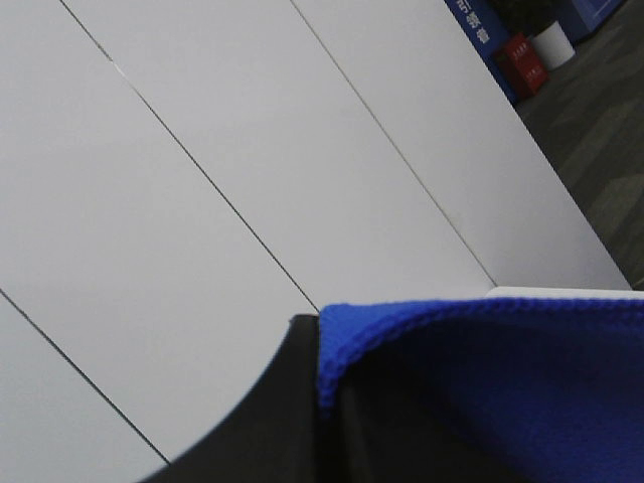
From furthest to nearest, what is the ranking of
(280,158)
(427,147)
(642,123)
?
(642,123) → (427,147) → (280,158)

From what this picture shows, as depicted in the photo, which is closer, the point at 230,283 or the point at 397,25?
the point at 230,283

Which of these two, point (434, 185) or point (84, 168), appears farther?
point (434, 185)

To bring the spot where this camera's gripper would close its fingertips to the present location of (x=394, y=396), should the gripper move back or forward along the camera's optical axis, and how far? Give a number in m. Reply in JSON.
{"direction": "back", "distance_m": 0.040}

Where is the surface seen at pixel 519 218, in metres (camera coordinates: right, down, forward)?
(0.519, -0.002, 1.298)

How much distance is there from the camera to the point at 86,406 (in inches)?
31.50

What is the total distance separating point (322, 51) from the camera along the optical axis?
3.577ft

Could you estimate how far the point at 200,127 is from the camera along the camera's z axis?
93.3 cm

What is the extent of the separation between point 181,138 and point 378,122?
45.1cm

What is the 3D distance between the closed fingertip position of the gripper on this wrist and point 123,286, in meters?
0.793

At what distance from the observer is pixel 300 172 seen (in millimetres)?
1022

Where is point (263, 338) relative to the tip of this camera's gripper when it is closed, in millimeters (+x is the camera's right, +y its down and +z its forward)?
(-106, 191, 807)

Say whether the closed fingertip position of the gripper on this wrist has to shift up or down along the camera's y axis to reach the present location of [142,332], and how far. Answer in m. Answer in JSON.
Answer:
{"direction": "down", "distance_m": 0.159}

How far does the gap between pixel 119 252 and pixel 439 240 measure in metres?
0.699

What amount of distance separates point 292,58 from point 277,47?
0.038 metres

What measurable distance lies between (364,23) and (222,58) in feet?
1.217

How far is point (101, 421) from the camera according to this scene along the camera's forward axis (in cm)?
80.7

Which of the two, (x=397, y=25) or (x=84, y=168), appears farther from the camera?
(x=397, y=25)

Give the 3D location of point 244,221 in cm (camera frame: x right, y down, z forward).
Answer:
(-14.6, 0.5, 95.3)

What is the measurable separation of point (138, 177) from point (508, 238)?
89.9 centimetres

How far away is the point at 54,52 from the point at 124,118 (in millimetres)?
146

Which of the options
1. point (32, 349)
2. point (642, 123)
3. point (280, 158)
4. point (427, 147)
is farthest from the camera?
point (642, 123)

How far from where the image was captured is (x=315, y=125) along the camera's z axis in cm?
105.4

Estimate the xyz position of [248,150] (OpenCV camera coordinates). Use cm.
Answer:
(-14.1, -13.5, 97.3)

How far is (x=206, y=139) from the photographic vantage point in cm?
93.6

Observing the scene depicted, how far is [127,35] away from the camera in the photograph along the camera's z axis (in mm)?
893

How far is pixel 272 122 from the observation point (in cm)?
100.5
